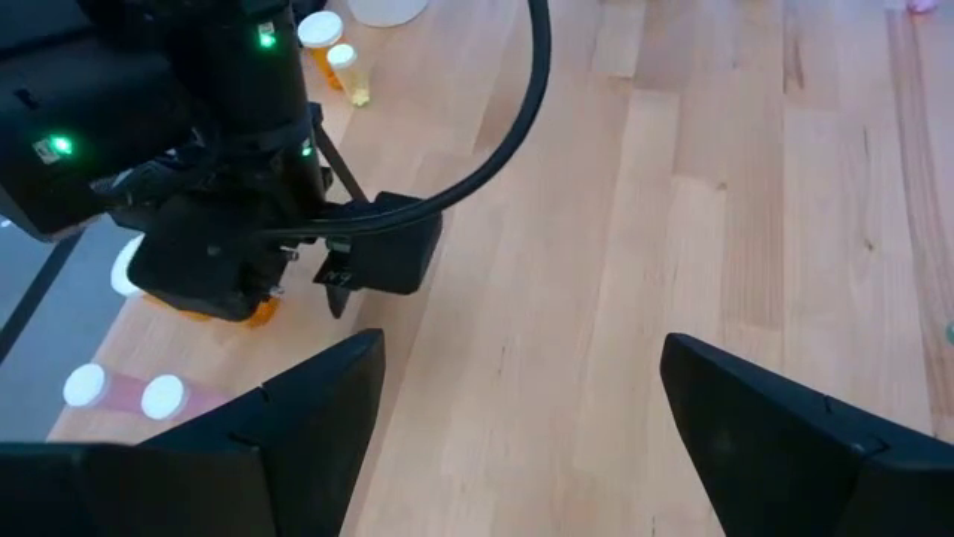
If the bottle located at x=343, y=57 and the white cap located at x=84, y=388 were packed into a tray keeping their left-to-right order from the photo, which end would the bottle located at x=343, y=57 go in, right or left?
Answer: right
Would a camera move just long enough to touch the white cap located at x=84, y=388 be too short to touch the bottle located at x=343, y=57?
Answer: yes
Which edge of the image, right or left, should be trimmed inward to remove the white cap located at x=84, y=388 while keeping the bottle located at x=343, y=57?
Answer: left
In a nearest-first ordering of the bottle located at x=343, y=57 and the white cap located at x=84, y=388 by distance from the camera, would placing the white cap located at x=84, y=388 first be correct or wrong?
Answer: correct
